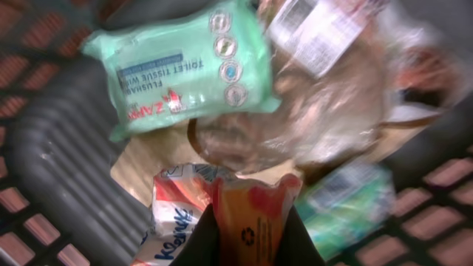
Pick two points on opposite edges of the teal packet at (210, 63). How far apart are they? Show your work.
True size ≈ 11.1 cm
Endpoints: (108, 84), (269, 52)
Apparent size = sqrt((269 - 108)^2 + (84 - 52)^2) = 164 px
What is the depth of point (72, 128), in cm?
19.8
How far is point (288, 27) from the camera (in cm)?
15.2
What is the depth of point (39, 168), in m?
0.20
